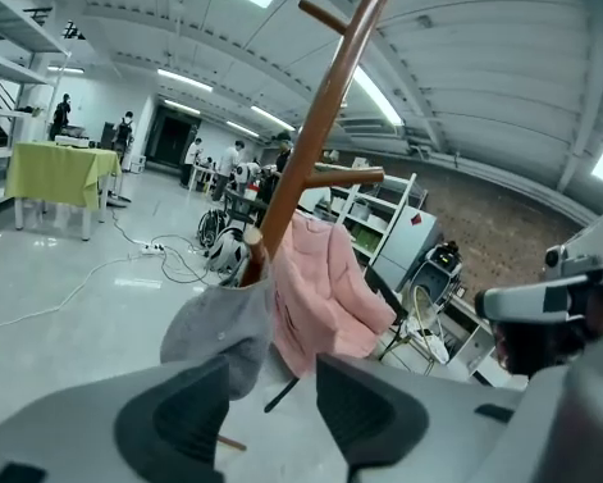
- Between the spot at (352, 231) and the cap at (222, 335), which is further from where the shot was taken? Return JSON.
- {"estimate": "spot at (352, 231)"}
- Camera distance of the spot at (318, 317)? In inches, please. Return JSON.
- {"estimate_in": 25.3}
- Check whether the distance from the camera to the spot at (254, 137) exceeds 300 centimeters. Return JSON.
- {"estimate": true}
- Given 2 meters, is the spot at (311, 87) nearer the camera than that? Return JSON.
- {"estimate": false}
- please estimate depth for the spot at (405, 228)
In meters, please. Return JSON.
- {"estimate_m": 2.629}
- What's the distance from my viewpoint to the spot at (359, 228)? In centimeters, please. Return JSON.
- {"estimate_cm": 337.1}
